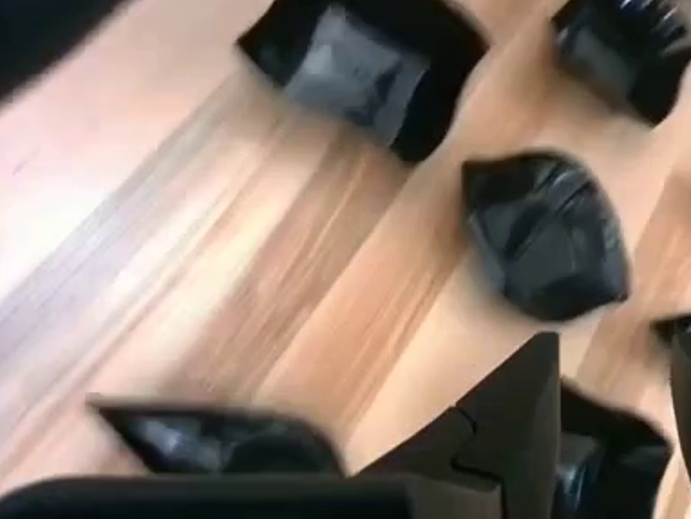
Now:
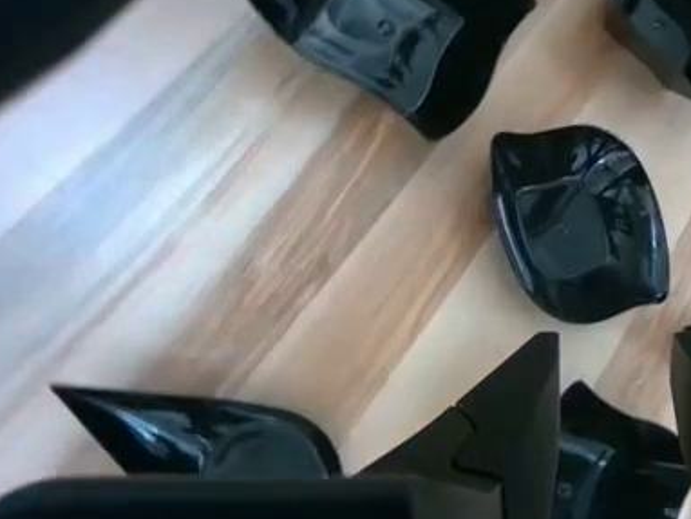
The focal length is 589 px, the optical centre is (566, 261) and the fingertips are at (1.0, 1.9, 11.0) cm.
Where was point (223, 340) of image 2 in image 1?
[230, 358]
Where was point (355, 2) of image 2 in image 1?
[333, 52]
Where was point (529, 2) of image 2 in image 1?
[484, 45]
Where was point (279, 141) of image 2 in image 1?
[271, 179]
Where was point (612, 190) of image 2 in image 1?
[571, 205]
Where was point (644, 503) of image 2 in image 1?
[629, 496]
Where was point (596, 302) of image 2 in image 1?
[565, 304]
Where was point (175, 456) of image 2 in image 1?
[195, 460]
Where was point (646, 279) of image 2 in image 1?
[610, 283]
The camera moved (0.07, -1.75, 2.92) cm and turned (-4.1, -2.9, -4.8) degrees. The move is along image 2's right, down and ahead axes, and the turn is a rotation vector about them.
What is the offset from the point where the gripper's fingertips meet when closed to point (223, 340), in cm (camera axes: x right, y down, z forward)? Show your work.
Match in image 1: (230, 358)
Lens distortion: small
With the camera's turn undone = (230, 358) rotated by (4.1, 2.9, 4.8) degrees = (266, 287)
Parallax in y = 287 - 340 = -53 px
Pixels from centre = 287 - 261 = 26 px
Depth = (focal length * move down - pixels from centre * move ahead) / parallax = (589 * (-1.75) - 26 * 2.92) / (-53) = (-1030.75 - 75.92) / (-53) = -1106.67 / (-53) = 20.9 cm
Right of the camera ≈ -12.3 cm
Down from the camera ≈ 2.9 cm
Offset = (right, down, depth) - fingertips = (-12.3, 2.9, 20.9) - (1.0, 1.9, 11.0) = (-13.3, 1.0, 9.9) cm
If I closed now, would that point be between the fingertips? no
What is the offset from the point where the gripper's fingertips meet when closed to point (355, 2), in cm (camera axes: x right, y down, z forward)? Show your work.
Match in image 1: (333, 52)
Lens distortion: small
With the camera's turn undone = (333, 52) rotated by (4.1, 2.9, 4.8) degrees = (381, -10)
Parallax in x = 381 - 355 = 26 px
Pixels from centre = 381 - 566 = -185 px
Depth = (focal length * move right - pixels from centre * move ahead) / parallax = (589 * 0.07 - (-185) * 2.92) / 26 = (41.23 - (-540.2)) / 26 = 581.43 / 26 = 22.4 cm
Right of the camera = (x - centre x) * depth / focal length = (355 - 566) * 22.4 / 589 = -8.0 cm
Down from the camera = (y - centre y) * depth / focal length = (2 - 261) * 22.4 / 589 = -9.8 cm
Offset = (right, down, depth) - fingertips = (-8.0, -9.8, 22.4) - (1.0, 1.9, 11.0) = (-9.0, -11.7, 11.4) cm
If I closed now, would that point be between the fingertips? no
